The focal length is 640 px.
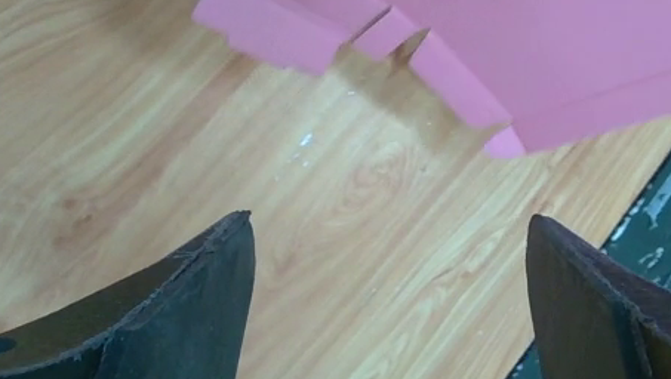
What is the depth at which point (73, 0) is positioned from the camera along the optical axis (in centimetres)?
31.9

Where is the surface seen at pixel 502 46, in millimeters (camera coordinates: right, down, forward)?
(82, -70, 304)

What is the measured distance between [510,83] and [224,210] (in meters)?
0.167

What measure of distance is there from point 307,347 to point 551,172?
0.196m

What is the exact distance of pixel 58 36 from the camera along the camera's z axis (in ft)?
1.048

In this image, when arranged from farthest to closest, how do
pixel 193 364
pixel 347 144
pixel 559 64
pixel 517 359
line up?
pixel 517 359, pixel 347 144, pixel 559 64, pixel 193 364

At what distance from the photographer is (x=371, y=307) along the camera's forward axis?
39.1cm

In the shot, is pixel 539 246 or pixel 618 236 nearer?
pixel 539 246

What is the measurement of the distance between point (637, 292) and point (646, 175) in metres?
0.397

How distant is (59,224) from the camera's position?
33.1 cm

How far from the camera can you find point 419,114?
1.266 ft

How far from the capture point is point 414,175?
0.390m

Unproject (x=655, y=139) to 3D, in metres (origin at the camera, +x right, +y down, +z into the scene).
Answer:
(0.235, -0.036, 0.448)

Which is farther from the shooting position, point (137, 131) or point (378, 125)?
point (378, 125)

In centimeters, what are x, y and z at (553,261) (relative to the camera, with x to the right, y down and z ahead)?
(4.3, 1.4, 12.3)

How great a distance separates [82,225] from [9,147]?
0.050m

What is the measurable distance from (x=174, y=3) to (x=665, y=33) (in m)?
0.240

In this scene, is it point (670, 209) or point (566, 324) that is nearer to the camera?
point (566, 324)

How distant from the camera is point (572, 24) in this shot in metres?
0.280

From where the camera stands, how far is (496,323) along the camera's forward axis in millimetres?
422

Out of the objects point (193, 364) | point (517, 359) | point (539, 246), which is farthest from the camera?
point (517, 359)

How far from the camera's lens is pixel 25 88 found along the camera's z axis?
318mm

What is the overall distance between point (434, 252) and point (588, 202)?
12.3 centimetres
